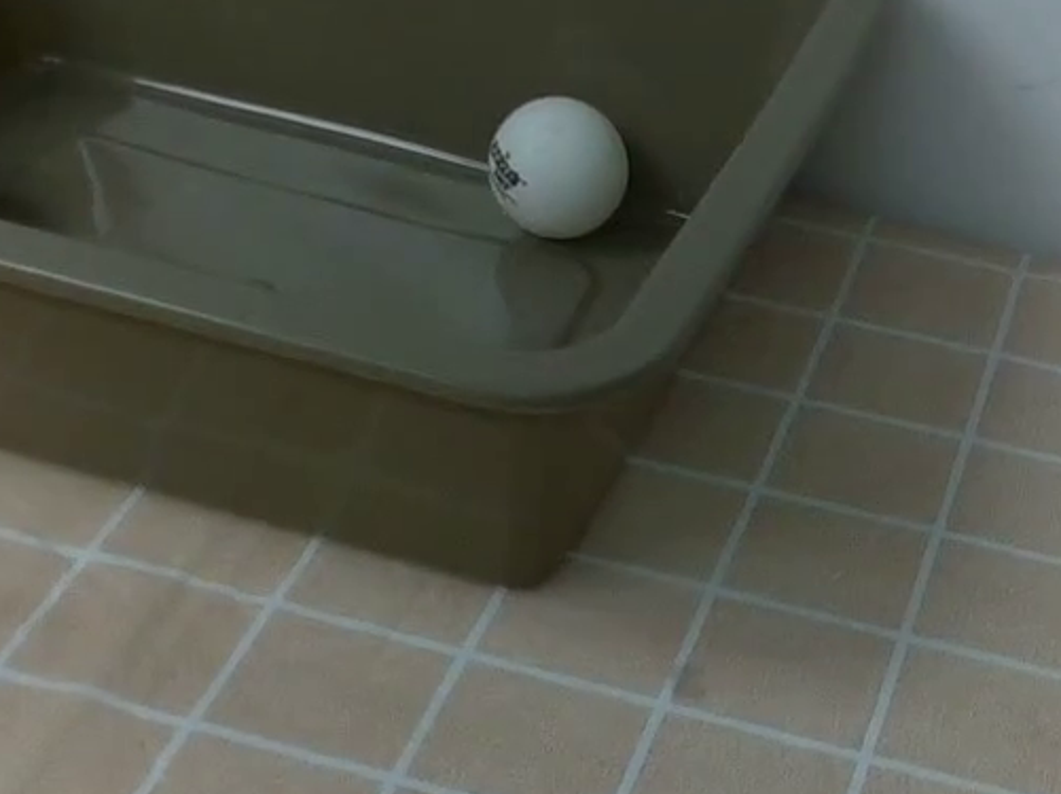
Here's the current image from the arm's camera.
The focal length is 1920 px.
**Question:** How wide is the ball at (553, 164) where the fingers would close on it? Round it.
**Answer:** Close to 0.04 m.

